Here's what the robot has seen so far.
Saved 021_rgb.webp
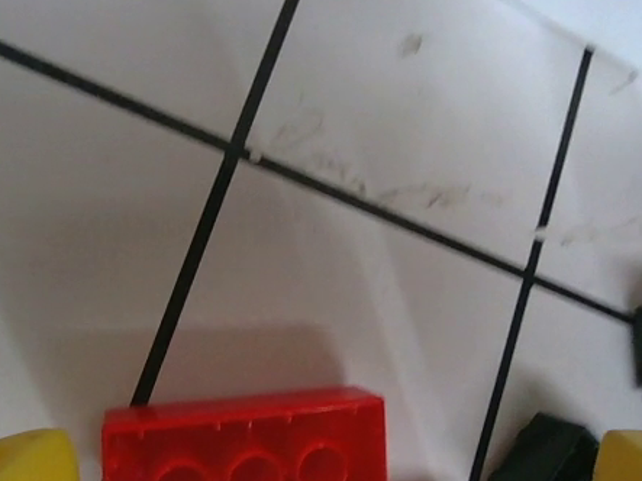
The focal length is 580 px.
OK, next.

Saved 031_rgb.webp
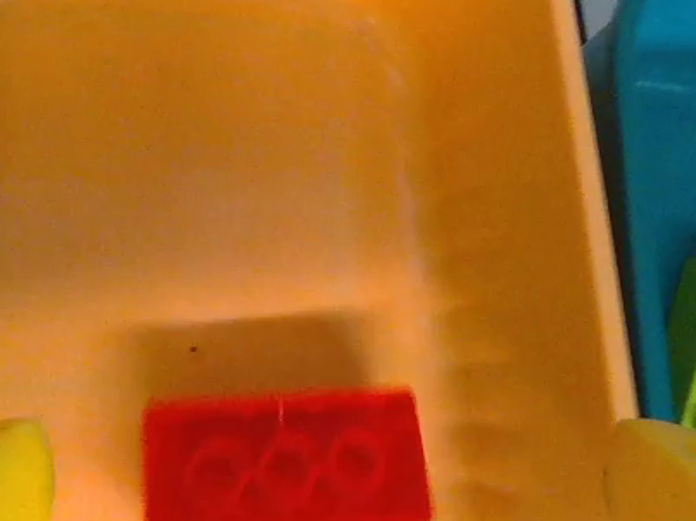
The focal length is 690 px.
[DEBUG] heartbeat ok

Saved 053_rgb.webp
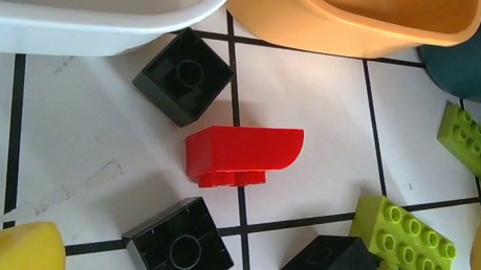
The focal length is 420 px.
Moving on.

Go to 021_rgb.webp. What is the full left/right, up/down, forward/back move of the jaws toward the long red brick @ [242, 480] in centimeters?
left: 2.0 cm, down: 3.1 cm, forward: 2.2 cm
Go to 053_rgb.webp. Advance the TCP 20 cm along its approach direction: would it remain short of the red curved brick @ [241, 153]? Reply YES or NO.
NO
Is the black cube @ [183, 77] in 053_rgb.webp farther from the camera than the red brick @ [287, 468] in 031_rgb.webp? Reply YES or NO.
YES
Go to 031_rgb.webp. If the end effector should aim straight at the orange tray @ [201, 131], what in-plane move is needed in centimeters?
left: 3.4 cm, up: 0.5 cm
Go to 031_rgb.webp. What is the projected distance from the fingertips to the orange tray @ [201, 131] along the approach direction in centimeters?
11.1 cm
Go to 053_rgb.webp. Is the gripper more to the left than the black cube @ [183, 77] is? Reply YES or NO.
NO
